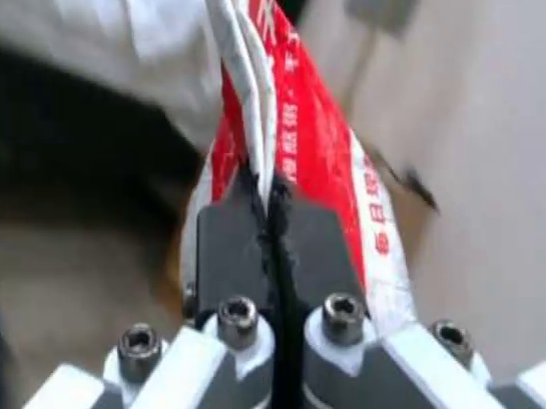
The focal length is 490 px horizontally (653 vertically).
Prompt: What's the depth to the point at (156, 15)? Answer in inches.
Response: About 31.5 inches.

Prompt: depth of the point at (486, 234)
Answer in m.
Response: The camera is 1.109 metres from the point at (486, 234).

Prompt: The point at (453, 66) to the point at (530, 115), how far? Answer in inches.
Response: About 7.1 inches.

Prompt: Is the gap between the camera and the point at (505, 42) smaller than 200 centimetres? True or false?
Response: true

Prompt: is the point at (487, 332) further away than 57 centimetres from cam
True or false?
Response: true

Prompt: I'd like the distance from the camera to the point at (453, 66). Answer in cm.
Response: I'd estimate 117.2 centimetres.

